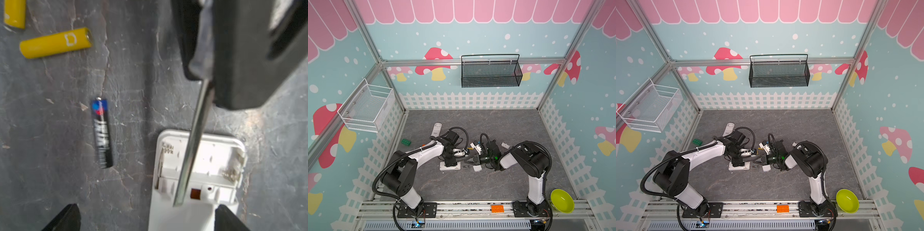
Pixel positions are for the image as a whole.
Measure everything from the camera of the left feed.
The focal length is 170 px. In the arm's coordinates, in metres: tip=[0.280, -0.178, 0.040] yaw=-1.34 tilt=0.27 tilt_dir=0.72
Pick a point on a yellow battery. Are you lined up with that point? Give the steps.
Yellow battery: pixel (55, 43)
Spot straight below the gripper: (149, 181)
Offset right in the image: about -0.054 m
Offset up in the image: about 0.088 m
Image right, in the arm's axes = (cos(yaw), sin(yaw)) = (cos(-1.34), sin(-1.34)) = (0.229, -0.973)
Image up, in the arm's axes = (-sin(yaw), cos(yaw)) = (0.973, 0.229)
Move = offset right * image right + offset up * image up = -0.054 * (0.229, -0.973) + 0.088 * (0.973, 0.229) = (0.073, 0.073) m
Target = tip + move = (0.280, -0.178) + (0.073, 0.073) = (0.353, -0.105) m
Distance to move = sqrt(0.073^2 + 0.073^2) = 0.103 m
Lined up (within 0.02 m)? 0.103 >= 0.02, so no
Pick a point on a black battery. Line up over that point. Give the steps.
Black battery: pixel (102, 133)
Spot straight below the gripper: (149, 181)
Offset right in the image: about -0.032 m
Offset up in the image: about 0.033 m
Image right, in the arm's axes = (cos(yaw), sin(yaw)) = (cos(-1.34), sin(-1.34)) = (0.229, -0.973)
Image up, in the arm's axes = (-sin(yaw), cos(yaw)) = (0.973, 0.229)
Move = offset right * image right + offset up * image up = -0.032 * (0.229, -0.973) + 0.033 * (0.973, 0.229) = (0.025, 0.039) m
Target = tip + move = (0.280, -0.178) + (0.025, 0.039) = (0.305, -0.139) m
Distance to move = sqrt(0.025^2 + 0.039^2) = 0.046 m
Lined up already (within 0.02 m)? 0.046 >= 0.02, so no
